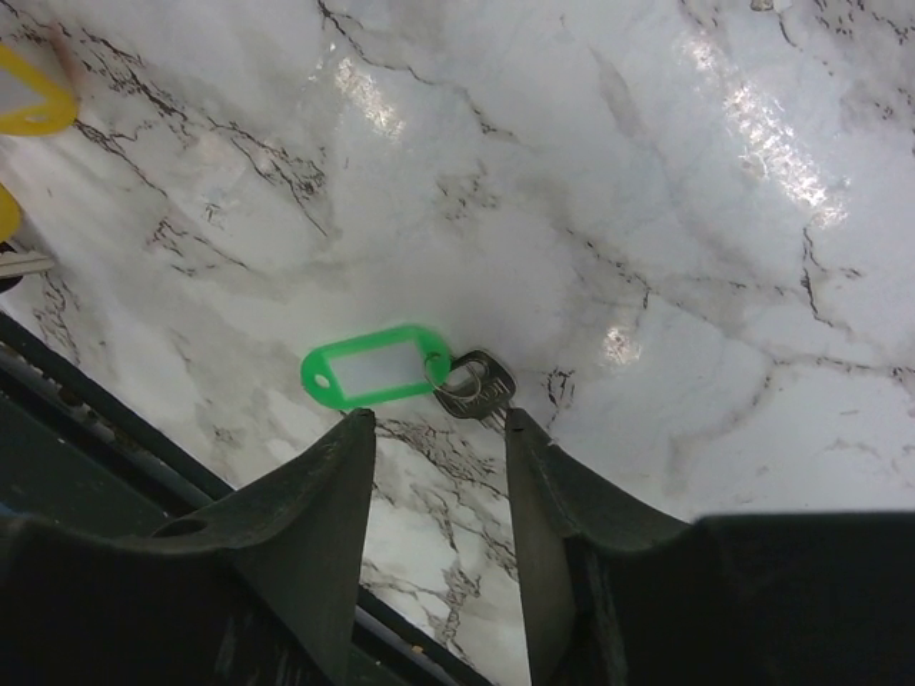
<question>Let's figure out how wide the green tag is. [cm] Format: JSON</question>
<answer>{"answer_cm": 2.1}</answer>
